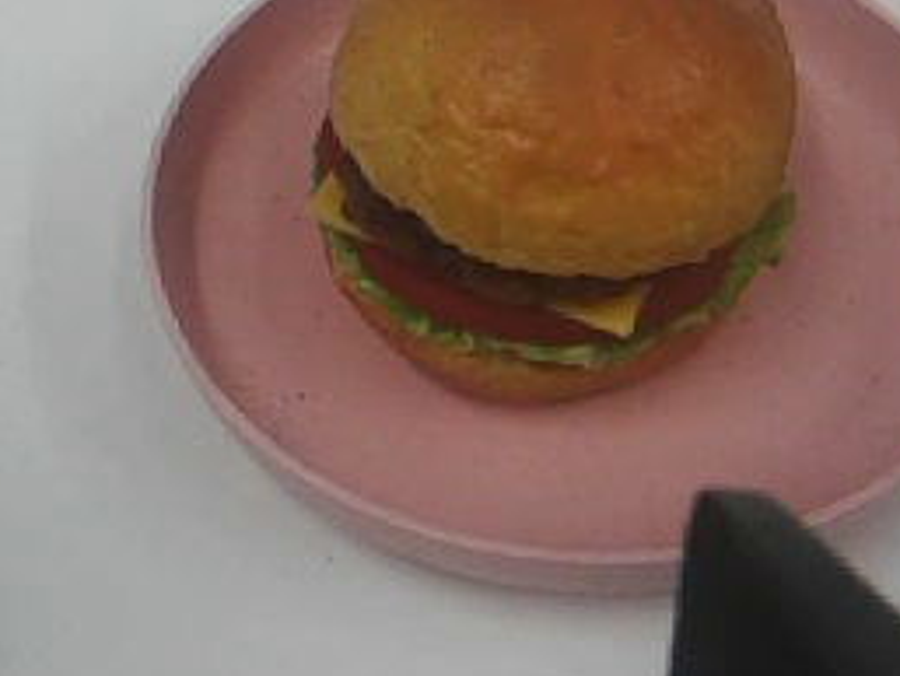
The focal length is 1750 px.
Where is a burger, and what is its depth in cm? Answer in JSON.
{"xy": [555, 141], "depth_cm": 34.2}
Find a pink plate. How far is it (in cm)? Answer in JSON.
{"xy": [859, 352], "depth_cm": 40.4}
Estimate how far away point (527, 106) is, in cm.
34.3
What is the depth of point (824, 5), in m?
0.458
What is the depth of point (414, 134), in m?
0.353
